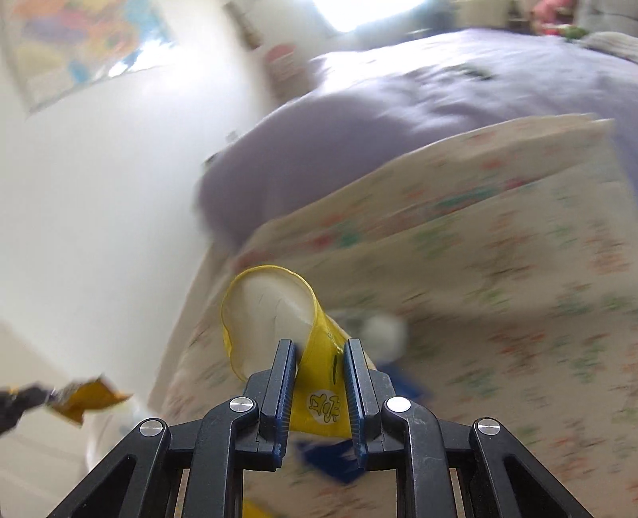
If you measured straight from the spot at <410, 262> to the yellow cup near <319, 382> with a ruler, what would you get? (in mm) 175 millimetres
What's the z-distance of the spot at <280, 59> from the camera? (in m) 2.284 metres
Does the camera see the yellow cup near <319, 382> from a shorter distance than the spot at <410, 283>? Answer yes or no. yes
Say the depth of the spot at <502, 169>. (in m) 0.211 metres
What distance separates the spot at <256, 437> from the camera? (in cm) 6.4 centimetres
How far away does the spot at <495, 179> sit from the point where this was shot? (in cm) 21.4 centimetres
